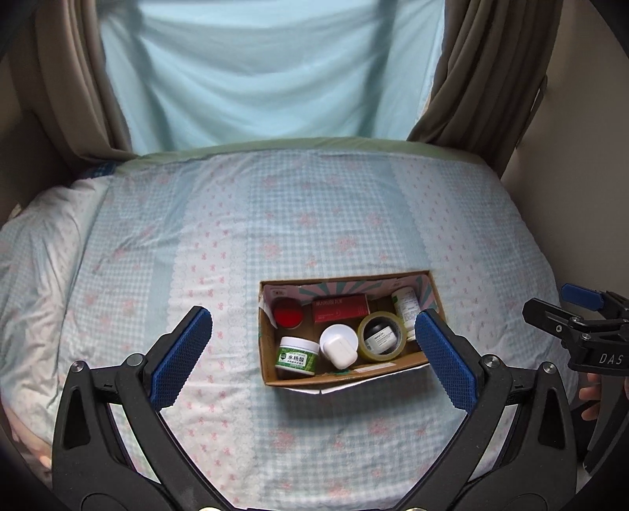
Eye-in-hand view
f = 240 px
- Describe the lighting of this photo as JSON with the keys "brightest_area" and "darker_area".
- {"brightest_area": "the light blue fabric between the curtains", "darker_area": "the corners and edges of the frame"}
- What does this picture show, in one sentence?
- A black gripper with blue textured pads reaches over a bed with a patterned cover, where an open cardboard box holds several small items.
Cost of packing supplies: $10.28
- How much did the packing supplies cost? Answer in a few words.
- $10.28
- distance from camera to the tape roll near (382, 337)? [m] Roughly is fine.
- roughly 0.40 m
- farther from camera: the open cardboard box near (272, 374) than the red box near (341, 308)?
- no
- please estimate depth for the white bottle near (407, 304)
[m] Roughly is fine.
- roughly 0.44 m
- distance from camera to the red-lidded jar near (288, 313)? [m] Roughly is fine.
- roughly 0.43 m
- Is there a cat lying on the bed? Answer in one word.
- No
